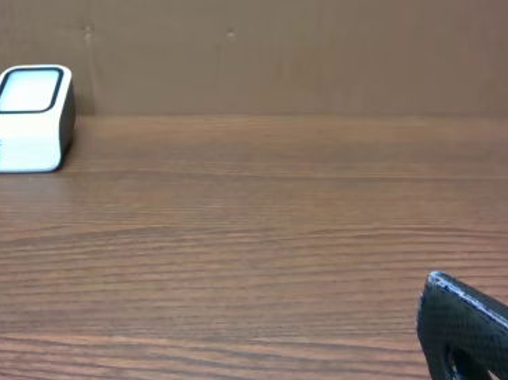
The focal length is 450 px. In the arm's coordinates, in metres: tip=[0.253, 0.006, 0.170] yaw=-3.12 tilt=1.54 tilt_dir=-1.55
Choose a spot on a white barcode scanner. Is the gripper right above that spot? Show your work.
White barcode scanner: at (29, 114)
Spot straight below the gripper: below the image
Error right in the image ≈ -0.195 m
Error up in the image ≈ 0.377 m
Image right, in the arm's axes = (cos(yaw), sin(yaw)) = (cos(-3.12), sin(-3.12)) = (-1.000, -0.022)
Image up, in the arm's axes = (-sin(yaw), cos(yaw)) = (0.022, -1.000)
Move = error right * image right + error up * image up = -0.195 * (-1.000, -0.022) + 0.377 * (0.022, -1.000) = (0.203, -0.373) m
New position = tip + move = (0.253, 0.006) + (0.203, -0.373) = (0.456, -0.367) m
Length of the move = sqrt(0.203^2 + (-0.373)^2) = 0.425 m
Lined up (within 0.02 m)? 0.425 >= 0.02, so no
